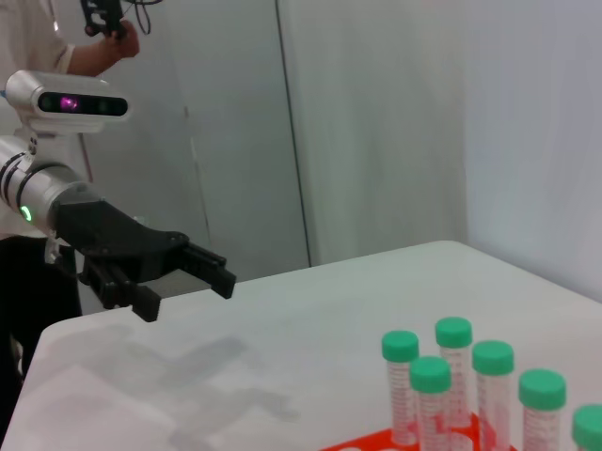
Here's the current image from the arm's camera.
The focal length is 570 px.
camera to point column 21, row 426 distance pls
Point column 21, row 426 lies at roughly 0.514 m from the camera.

How far off is point column 239, row 122 from whoever took this picture?
The z-distance from the camera to point column 239, row 122 is 1.904 m.

Could you work out the distance between point column 463, row 280 and point column 303, row 402?
In the real scene, point column 463, row 280 and point column 303, row 402 are separated by 0.325 m, point to point.

Which of these is closer to the viewer: point column 151, row 54 or point column 351, row 297?
Weighing point column 151, row 54 against point column 351, row 297 for camera distance, the nearer is point column 351, row 297.

For my depth test, please say which of point column 463, row 280 and point column 303, row 402 is the farther object.
Comparing how far point column 463, row 280 and point column 303, row 402 are from the camera, the farther is point column 463, row 280.

What depth would a depth sensor at the camera report for point column 581, row 41?
The distance between the lens and point column 581, row 41 is 0.600 m.

